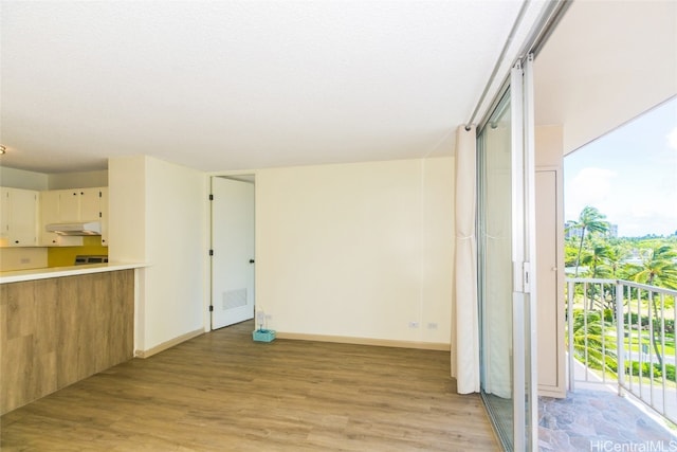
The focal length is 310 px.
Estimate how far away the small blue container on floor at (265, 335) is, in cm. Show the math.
Endpoints: (252, 335), (275, 335)
Physical size ≈ 31.8 cm
Size in the image = 275 − 252 = 23 px
Distance from the camera = focal length × physical size ÷ size in the image = 310 × 31.8 ÷ 23 = 428.6 cm
